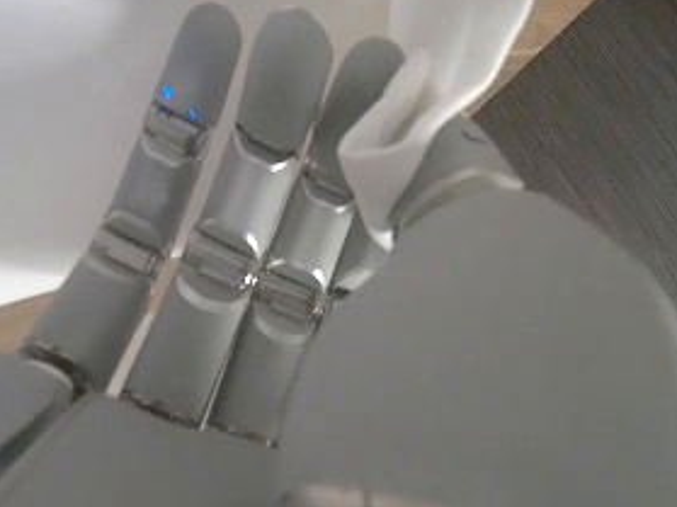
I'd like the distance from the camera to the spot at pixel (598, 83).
The spot at pixel (598, 83) appears at a camera distance of 5.4ft.
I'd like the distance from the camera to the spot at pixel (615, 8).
The spot at pixel (615, 8) appears at a camera distance of 5.2ft.
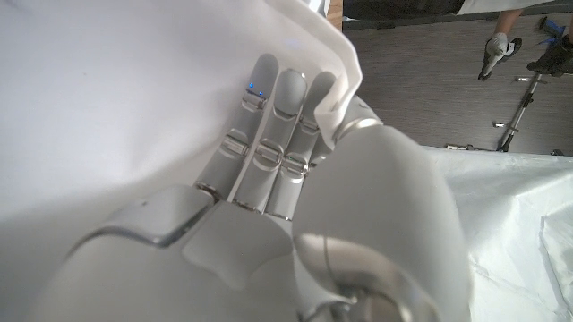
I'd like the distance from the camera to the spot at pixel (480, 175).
The spot at pixel (480, 175) appears at a camera distance of 2.1ft.
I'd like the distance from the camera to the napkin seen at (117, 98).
The napkin seen at (117, 98) appears at a camera distance of 0.5ft.
